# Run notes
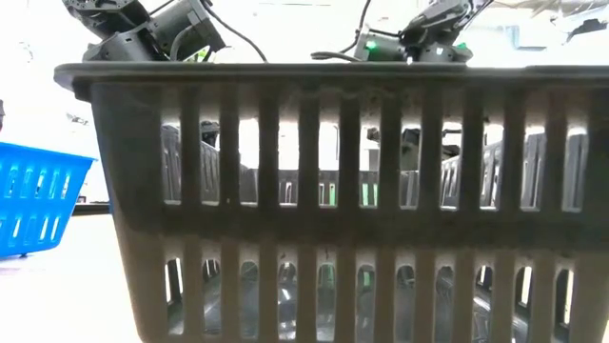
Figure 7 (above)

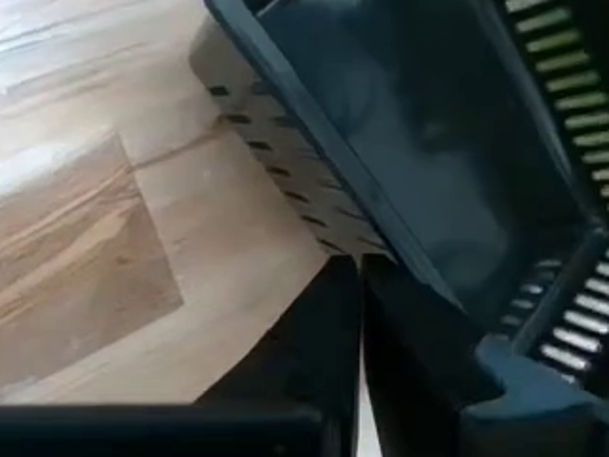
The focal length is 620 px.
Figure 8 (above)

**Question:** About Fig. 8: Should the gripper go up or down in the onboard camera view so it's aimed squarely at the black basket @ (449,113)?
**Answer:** up

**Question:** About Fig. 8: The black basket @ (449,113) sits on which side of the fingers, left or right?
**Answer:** right

